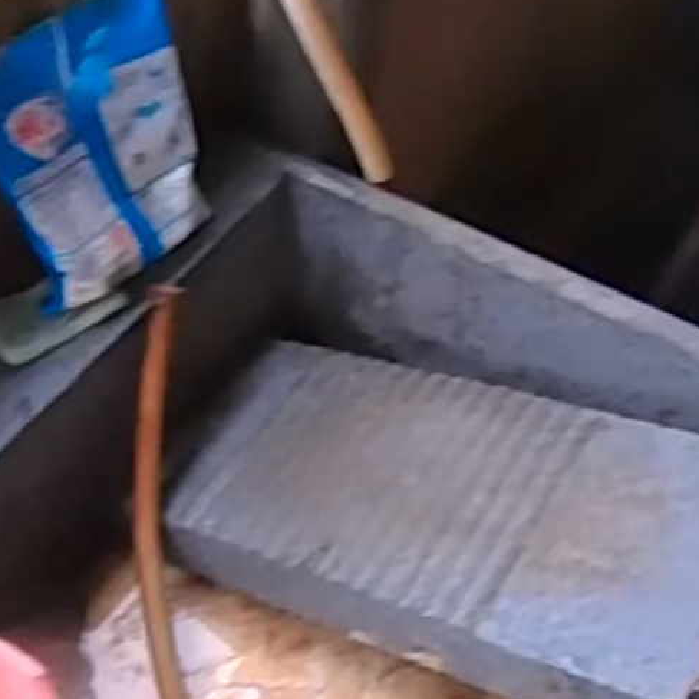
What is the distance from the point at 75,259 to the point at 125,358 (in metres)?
0.11

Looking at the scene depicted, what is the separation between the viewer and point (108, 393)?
2.780 ft

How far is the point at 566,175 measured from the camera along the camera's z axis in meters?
2.13

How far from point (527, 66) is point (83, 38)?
1438 millimetres

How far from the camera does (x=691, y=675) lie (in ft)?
2.07

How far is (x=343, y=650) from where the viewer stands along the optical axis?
81.6 centimetres

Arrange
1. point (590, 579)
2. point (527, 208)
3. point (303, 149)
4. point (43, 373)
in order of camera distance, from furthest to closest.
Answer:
1. point (527, 208)
2. point (303, 149)
3. point (43, 373)
4. point (590, 579)

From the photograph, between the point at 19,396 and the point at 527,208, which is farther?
the point at 527,208

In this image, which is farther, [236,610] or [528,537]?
[236,610]

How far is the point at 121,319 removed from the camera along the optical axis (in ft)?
2.68

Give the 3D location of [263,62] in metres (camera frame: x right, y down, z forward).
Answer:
(-0.075, -0.249, 0.937)

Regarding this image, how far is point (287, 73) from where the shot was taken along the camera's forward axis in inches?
36.48

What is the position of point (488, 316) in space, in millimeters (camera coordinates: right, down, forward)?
(119, -28, 918)

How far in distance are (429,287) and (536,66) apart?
1.25m

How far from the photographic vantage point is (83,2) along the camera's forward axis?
758 millimetres

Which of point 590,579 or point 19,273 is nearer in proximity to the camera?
point 590,579

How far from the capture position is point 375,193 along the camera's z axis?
0.93 meters

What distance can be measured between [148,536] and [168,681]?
10.9 cm

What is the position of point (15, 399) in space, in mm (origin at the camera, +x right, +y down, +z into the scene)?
(-238, 36, 757)

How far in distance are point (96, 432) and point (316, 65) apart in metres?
0.34

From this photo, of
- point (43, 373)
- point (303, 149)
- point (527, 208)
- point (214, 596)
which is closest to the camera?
point (43, 373)

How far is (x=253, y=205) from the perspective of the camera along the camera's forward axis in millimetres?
931

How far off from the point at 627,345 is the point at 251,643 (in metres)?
0.38
